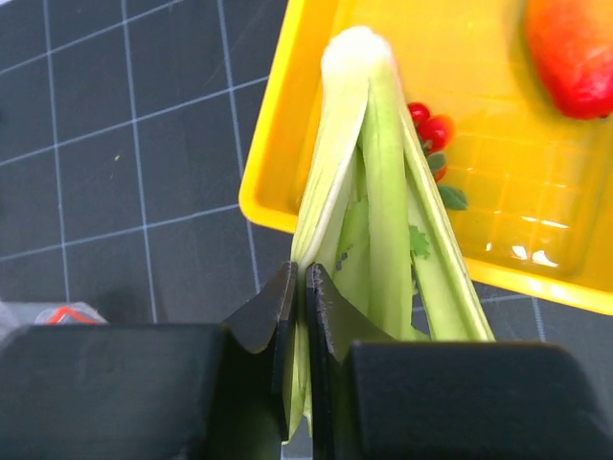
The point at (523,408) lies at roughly 1.2 in from the camera.
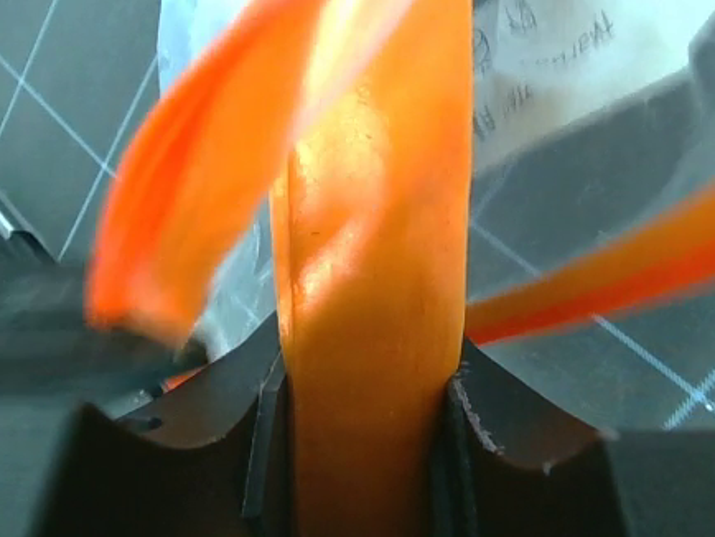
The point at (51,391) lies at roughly 3.4 in from the camera.
